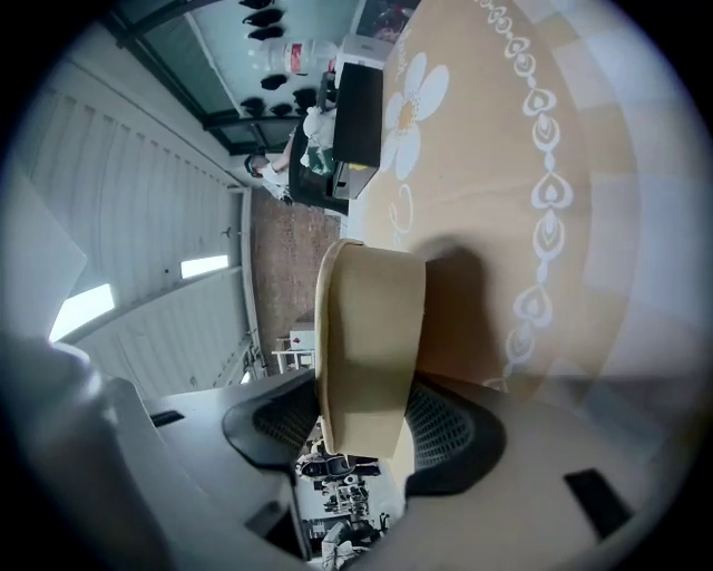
Q1. Please compare the spot at pixel x=314, y=238 and the spot at pixel x=224, y=263 and say which is nearer to the camera.
A1. the spot at pixel x=224, y=263

Q2. Find the distance between the spot at pixel x=314, y=238 and the spot at pixel x=226, y=185.
A2. 10.1 ft

Q3. How distant is the spot at pixel x=234, y=278 from the spot at pixel x=294, y=283?
A3. 6.3 ft

Q4. Checking: how far is the spot at pixel x=264, y=318 from my camera right now?
A4. 17.9 ft

Q5. how much further is the spot at pixel x=294, y=283 than the spot at pixel x=226, y=185 from the cam
A5. 6.5 ft

Q6. is the camera less than 7 ft away from the spot at pixel x=234, y=278
Return a boolean.
A6. false

